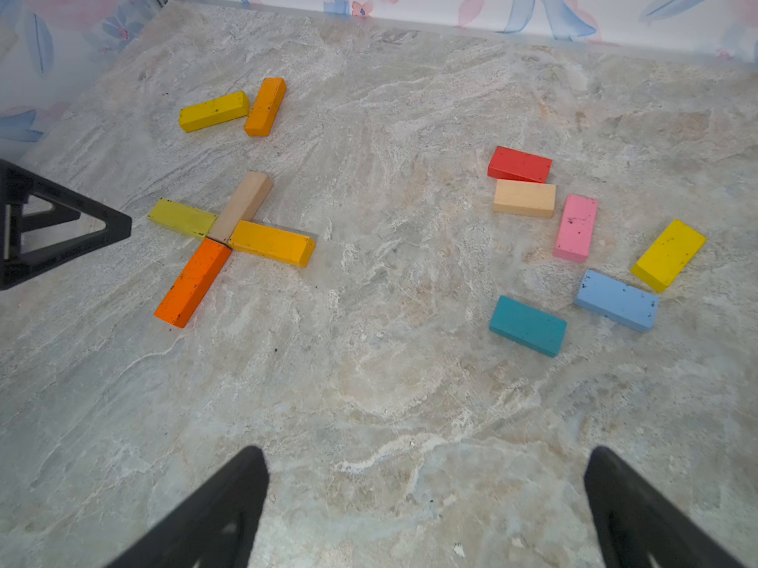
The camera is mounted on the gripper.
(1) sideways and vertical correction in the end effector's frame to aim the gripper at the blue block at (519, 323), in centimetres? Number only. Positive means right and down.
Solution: 8, 8
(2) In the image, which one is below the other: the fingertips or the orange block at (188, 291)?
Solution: the fingertips
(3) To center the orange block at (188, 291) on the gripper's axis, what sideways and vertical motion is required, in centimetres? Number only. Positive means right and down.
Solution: -25, 9
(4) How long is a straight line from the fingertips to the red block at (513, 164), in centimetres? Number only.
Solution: 33
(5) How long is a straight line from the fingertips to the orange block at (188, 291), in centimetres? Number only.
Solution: 36
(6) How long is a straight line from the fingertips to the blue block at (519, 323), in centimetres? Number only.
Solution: 22
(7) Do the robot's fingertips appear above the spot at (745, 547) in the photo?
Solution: yes
